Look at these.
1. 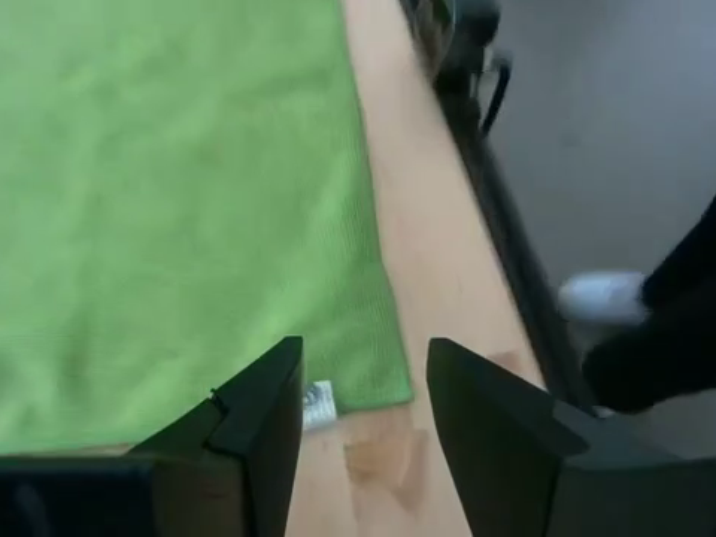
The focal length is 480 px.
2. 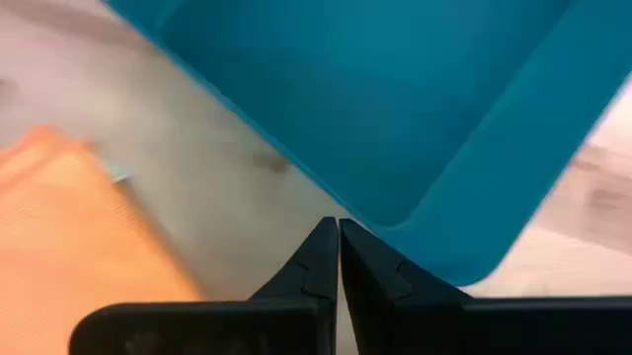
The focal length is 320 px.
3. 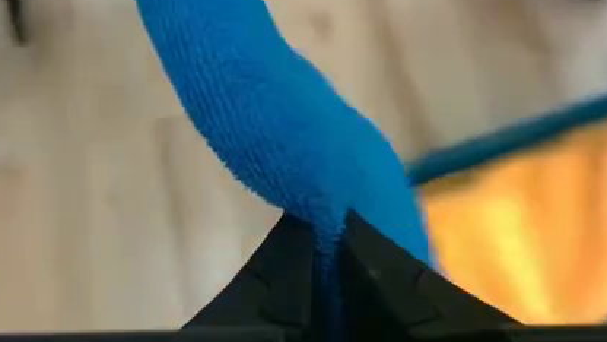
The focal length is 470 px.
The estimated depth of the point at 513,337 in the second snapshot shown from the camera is 4 cm.
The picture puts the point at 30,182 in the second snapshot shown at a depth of 16 cm.
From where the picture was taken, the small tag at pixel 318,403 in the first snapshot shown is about 21 cm away.
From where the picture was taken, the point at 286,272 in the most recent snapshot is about 7 cm away.
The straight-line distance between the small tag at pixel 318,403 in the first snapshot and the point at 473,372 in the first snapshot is 14 cm.
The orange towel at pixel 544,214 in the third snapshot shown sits 27 cm from the camera.
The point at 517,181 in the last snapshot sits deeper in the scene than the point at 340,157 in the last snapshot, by 17 cm.
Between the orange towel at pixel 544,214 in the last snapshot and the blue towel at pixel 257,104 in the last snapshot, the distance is 23 cm.
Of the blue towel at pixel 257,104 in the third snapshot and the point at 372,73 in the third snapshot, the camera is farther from the point at 372,73 in the third snapshot.
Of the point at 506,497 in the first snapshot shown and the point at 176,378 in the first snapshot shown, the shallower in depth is the point at 506,497 in the first snapshot shown.
